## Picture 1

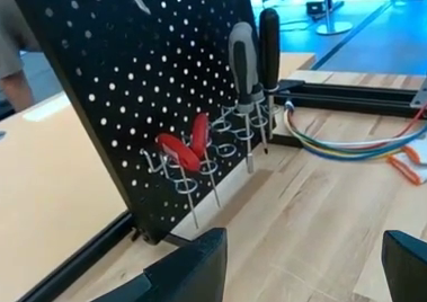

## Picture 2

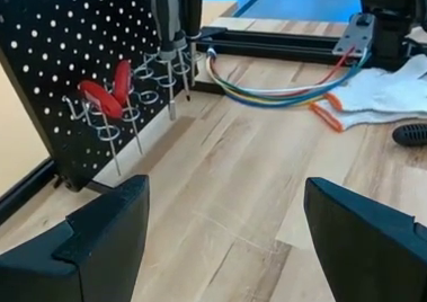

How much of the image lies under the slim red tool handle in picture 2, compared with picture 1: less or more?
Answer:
more
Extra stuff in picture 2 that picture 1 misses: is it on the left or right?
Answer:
right
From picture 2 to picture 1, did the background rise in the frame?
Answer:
no
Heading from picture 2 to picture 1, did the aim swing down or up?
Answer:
up
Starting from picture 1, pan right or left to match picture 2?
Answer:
right
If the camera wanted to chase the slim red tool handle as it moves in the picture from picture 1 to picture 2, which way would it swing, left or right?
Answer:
left
